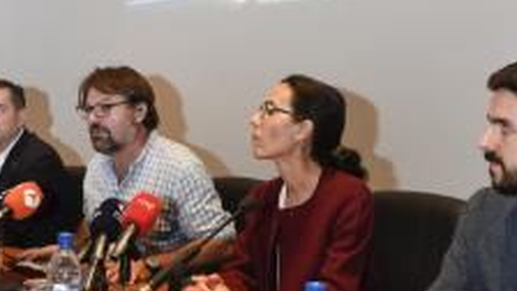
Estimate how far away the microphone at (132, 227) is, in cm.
141.4
